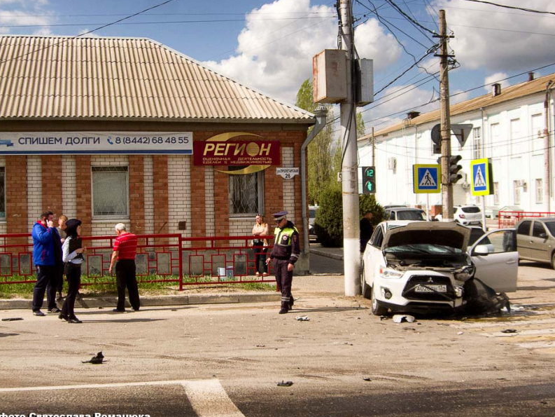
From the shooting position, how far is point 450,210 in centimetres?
1587

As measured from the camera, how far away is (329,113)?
1574 inches

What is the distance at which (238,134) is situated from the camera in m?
17.3

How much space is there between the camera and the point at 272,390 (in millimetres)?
5852

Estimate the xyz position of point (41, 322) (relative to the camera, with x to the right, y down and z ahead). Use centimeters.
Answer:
(-384, 186, 1034)

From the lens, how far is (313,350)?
7936mm

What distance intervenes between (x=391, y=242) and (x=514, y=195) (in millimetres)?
35737

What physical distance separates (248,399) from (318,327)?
14.2 feet

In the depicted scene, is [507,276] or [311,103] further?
[311,103]

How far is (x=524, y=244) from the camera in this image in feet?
66.6

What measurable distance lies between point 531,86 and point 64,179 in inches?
1452

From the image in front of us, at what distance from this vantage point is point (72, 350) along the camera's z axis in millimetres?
7901

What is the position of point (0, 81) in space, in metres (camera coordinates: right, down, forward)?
(-7.71, -3.53, 17.66)

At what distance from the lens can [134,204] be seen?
1693 centimetres

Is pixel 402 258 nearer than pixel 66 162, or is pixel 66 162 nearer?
pixel 402 258

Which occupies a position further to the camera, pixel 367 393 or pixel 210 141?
pixel 210 141

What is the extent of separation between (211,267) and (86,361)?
21.6 ft

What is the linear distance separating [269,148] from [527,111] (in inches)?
1187

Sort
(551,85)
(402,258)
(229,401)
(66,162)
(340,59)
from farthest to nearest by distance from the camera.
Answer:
(551,85)
(66,162)
(340,59)
(402,258)
(229,401)

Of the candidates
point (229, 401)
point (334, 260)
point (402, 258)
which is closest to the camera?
point (229, 401)

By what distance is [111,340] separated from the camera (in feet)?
28.5

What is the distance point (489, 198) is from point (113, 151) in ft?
121

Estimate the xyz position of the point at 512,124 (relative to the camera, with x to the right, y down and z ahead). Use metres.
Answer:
(16.25, -5.80, 43.70)
